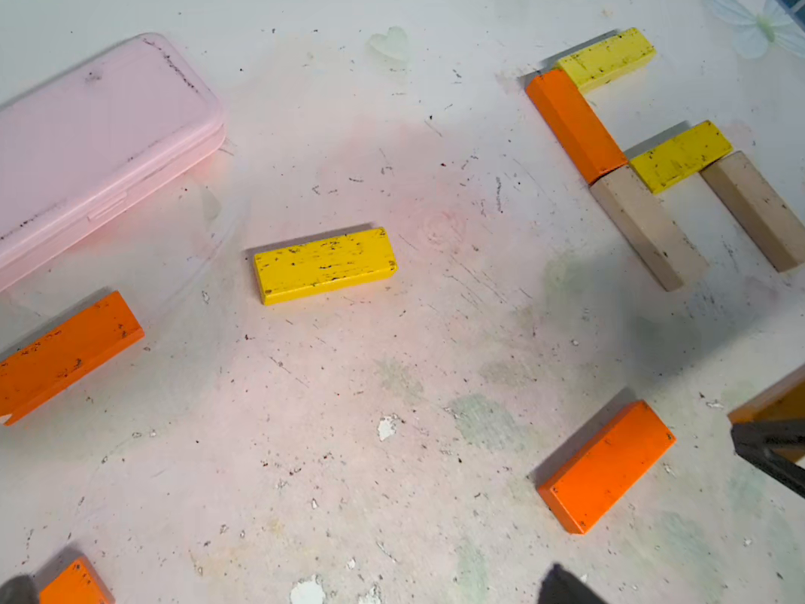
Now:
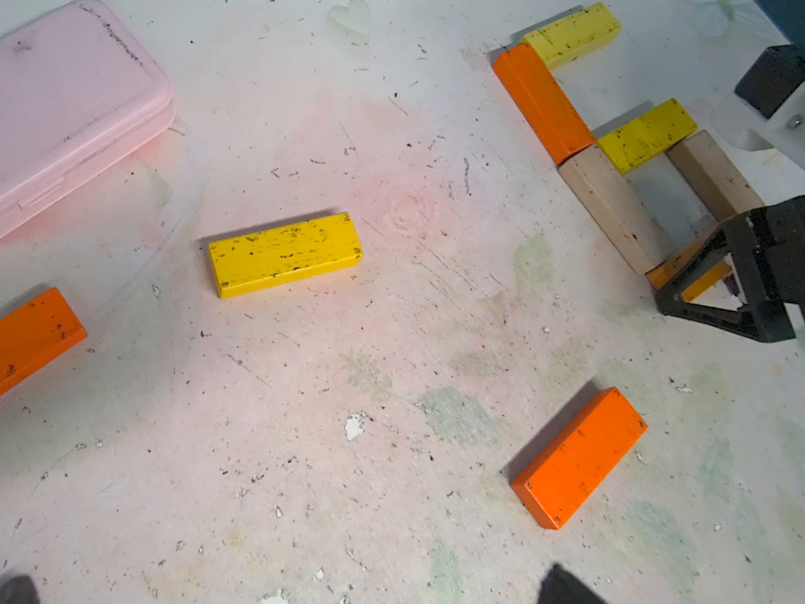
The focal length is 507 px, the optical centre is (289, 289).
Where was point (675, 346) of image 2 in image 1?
[707, 362]
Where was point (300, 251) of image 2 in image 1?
[338, 262]
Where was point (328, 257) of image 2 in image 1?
[364, 268]
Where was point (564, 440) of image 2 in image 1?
[590, 449]
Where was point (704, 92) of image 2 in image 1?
[741, 113]
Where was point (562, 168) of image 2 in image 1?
[593, 187]
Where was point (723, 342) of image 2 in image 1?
[757, 360]
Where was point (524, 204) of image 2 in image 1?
[554, 222]
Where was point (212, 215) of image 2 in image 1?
[258, 228]
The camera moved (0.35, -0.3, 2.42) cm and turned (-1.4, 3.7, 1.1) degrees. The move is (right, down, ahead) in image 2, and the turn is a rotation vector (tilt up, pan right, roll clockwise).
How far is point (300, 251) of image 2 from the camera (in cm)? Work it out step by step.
Same point in image 1: (338, 262)
Lens distortion: small
Without the rotation = (338, 262) rotated by (1.4, -3.7, -1.1) degrees = (305, 249)
Parallax in x = 305 − 300 = 5 px, too small to triangulate
Depth by eye ≈ 29.9 cm
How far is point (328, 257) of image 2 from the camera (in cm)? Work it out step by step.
Same point in image 1: (364, 268)
Lens distortion: small
Without the rotation = (364, 268) rotated by (1.4, -3.7, -1.1) degrees = (330, 255)
Parallax in x = 330 − 328 = 2 px, too small to triangulate
Depth by eye ≈ 30.0 cm
